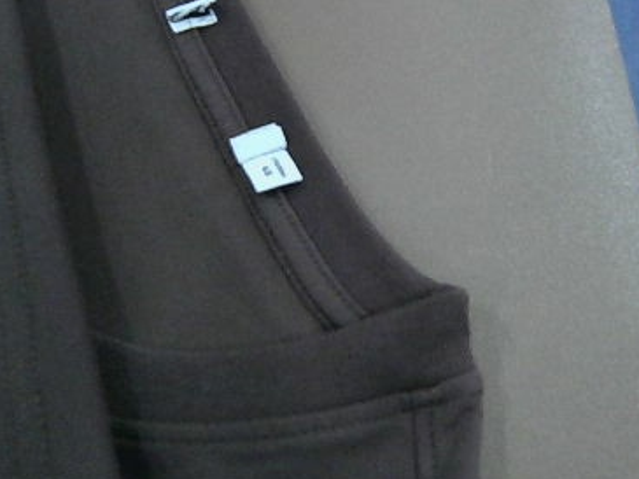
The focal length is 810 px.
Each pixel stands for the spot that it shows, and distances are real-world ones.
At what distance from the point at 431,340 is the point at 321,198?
0.150 ft

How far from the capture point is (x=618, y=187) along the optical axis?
19.1 centimetres

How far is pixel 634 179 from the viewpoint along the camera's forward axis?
0.627 ft

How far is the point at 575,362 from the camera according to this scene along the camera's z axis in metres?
0.17

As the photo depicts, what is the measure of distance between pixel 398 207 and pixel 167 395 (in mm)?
69

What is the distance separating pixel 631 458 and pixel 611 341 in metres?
0.03

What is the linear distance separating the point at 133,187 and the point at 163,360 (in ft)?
0.16

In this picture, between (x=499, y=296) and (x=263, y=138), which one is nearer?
(x=499, y=296)

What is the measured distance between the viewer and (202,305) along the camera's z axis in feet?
0.63

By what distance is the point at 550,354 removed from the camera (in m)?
0.18

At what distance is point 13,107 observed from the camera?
0.22m

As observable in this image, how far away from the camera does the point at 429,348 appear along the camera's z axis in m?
0.18

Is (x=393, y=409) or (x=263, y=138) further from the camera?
(x=263, y=138)

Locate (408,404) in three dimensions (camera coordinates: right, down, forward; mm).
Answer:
(19, 35, 174)

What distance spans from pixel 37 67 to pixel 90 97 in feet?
0.07

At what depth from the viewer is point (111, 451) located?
0.17m

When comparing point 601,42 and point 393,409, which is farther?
point 601,42

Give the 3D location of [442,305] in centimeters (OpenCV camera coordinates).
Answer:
(2.7, 1.5, 17.9)

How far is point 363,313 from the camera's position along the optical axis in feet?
0.61

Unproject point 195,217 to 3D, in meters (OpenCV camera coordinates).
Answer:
(-0.030, -0.006, 0.202)
